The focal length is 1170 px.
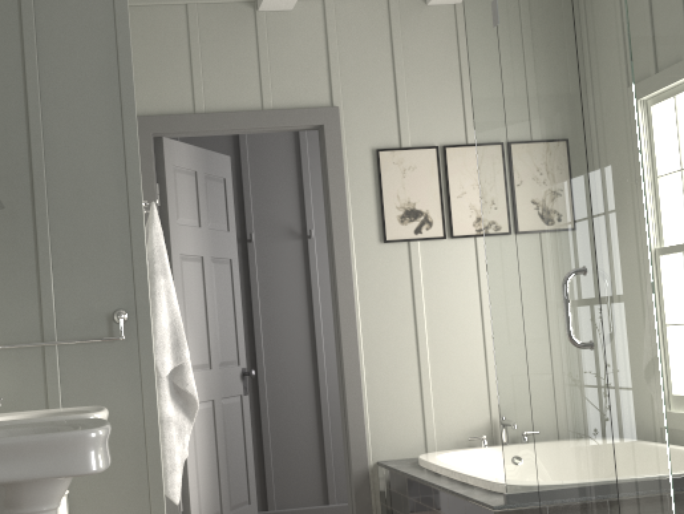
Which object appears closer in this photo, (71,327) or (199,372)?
(71,327)

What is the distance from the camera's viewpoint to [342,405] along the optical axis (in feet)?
18.7

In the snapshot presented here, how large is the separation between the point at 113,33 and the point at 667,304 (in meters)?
2.54

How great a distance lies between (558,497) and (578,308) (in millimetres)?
626

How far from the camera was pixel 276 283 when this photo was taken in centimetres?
696

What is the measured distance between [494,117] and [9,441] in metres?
1.95

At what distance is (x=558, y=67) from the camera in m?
3.39

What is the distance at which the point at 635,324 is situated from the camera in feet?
9.90

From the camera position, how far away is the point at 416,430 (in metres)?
5.72

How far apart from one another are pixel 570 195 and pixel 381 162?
2477mm

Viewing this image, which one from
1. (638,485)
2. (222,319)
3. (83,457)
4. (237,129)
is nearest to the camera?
(83,457)

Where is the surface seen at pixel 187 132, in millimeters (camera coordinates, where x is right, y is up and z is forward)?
(-740, 599, 5611)

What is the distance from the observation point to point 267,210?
6.98m

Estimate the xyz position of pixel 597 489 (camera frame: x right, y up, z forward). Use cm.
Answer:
(71, -65, 331)

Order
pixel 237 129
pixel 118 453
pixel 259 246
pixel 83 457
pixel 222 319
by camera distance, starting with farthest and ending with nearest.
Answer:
pixel 259 246
pixel 222 319
pixel 237 129
pixel 118 453
pixel 83 457

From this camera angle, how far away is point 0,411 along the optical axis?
4346 millimetres

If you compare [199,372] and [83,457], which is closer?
[83,457]

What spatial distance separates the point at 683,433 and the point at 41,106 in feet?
8.93

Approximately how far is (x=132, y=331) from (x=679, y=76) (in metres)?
2.34

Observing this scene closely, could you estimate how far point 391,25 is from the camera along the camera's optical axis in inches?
230

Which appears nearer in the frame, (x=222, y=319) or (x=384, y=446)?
(x=384, y=446)

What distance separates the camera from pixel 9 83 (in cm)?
445

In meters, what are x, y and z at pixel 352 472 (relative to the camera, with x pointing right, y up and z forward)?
(0.05, -1.03, 5.61)
